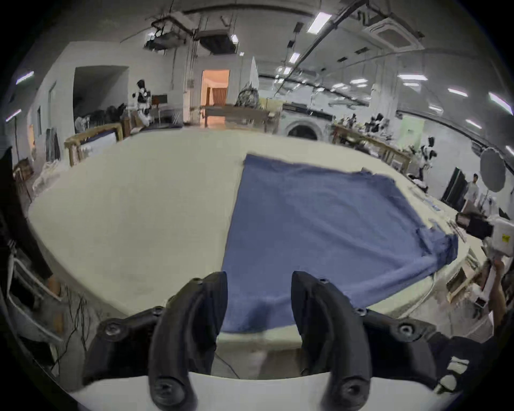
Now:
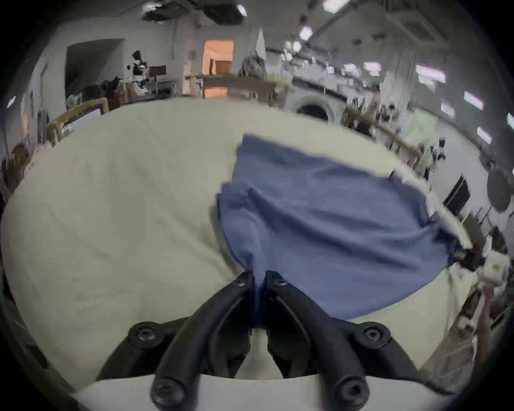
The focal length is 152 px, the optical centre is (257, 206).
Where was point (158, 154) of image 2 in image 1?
[193, 166]
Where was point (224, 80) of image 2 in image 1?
[223, 111]
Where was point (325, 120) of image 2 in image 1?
[314, 139]
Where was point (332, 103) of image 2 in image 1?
[319, 123]
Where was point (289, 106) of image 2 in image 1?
[282, 130]
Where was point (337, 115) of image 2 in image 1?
[325, 134]
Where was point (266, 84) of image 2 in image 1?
[260, 112]
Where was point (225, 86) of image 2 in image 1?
[224, 115]
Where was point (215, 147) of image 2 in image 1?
[230, 163]
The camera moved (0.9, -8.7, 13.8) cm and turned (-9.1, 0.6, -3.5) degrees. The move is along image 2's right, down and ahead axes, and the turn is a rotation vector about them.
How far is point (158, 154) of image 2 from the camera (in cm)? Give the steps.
In image 1: (193, 166)
Lens distortion: too large to triangulate
Estimated depth ≈ 23.9 cm
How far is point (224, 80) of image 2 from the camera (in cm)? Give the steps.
In image 1: (223, 111)
Lens distortion: too large to triangulate
Estimated depth ≈ 113.2 cm
